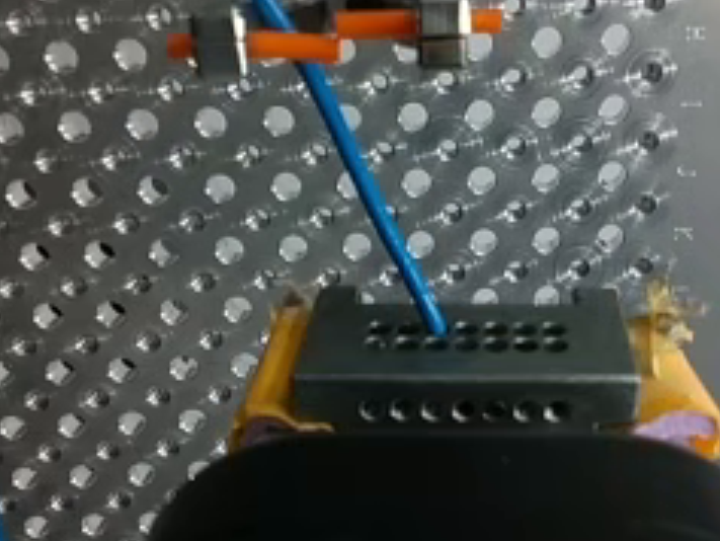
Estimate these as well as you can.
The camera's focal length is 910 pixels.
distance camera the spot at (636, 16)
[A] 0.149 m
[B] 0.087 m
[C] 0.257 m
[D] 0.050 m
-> C
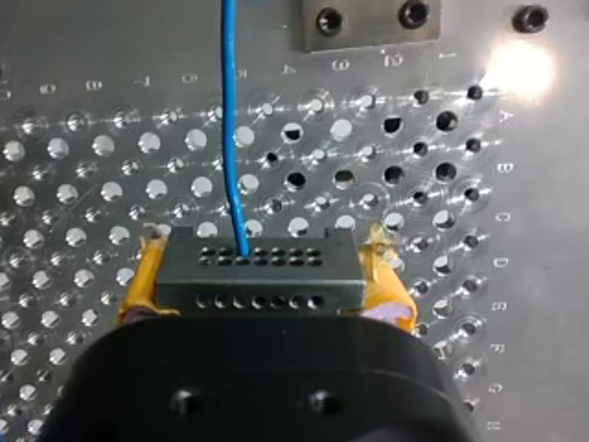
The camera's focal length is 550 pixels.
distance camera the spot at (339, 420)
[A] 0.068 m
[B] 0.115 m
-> A
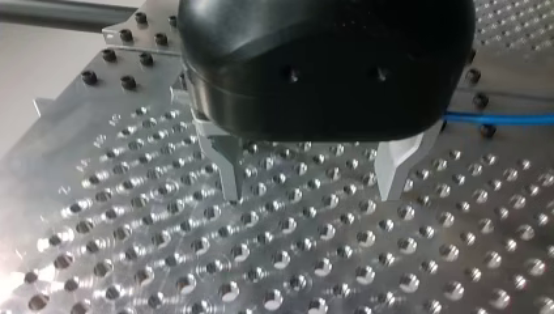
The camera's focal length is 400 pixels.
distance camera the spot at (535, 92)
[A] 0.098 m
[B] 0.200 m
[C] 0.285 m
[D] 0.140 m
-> C
